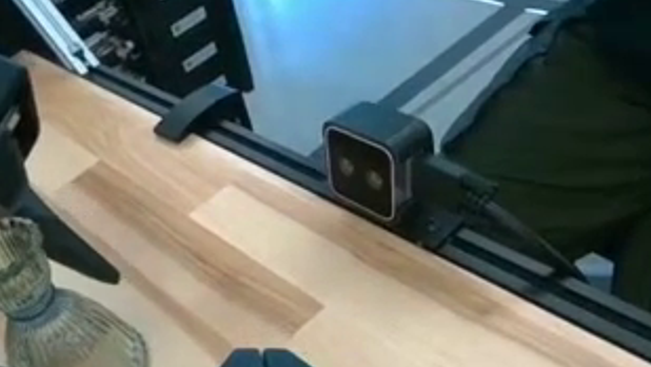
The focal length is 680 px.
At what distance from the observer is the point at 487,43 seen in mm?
2028

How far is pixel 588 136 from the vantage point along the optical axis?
720 millimetres

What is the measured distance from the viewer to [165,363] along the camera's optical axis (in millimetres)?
314

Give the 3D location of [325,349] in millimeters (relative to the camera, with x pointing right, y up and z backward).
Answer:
(0, -75, -306)

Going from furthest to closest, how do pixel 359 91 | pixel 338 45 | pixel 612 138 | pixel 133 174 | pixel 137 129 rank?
pixel 338 45
pixel 359 91
pixel 612 138
pixel 137 129
pixel 133 174

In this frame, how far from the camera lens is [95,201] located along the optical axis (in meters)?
0.424

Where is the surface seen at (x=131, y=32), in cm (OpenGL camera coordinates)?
(-20.2, 15.7, -70.9)

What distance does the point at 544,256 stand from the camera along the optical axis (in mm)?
322

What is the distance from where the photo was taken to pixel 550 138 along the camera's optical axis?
28.78 inches

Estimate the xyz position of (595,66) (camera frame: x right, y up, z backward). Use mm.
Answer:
(257, 110, -738)

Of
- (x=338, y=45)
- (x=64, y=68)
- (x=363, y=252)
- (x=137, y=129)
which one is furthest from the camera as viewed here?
(x=338, y=45)

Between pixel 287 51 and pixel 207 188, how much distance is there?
1870 mm

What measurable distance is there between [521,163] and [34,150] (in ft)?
1.554

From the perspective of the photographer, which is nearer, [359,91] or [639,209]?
[639,209]

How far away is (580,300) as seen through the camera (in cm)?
30.5

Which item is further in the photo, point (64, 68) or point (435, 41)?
point (435, 41)

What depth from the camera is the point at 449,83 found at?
6.285ft

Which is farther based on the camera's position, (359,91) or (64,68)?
(359,91)

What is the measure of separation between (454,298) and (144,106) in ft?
0.948

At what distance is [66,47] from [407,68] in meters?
1.525

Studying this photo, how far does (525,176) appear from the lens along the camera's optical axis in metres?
0.725

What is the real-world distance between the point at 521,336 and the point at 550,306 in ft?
0.064

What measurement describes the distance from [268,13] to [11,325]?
2.270m
